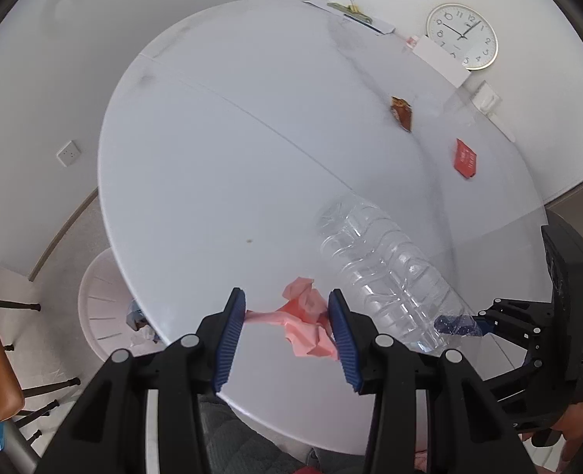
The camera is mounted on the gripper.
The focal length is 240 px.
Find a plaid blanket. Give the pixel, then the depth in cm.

Not in the image

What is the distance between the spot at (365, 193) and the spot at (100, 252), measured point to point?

Approx. 110.0 centimetres

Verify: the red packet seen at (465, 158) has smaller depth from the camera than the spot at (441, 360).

No

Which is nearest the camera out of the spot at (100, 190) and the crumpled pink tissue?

The crumpled pink tissue

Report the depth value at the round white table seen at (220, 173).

Approx. 23.7 centimetres

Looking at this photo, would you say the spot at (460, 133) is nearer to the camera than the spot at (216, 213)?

No

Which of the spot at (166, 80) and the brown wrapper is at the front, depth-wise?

The spot at (166, 80)

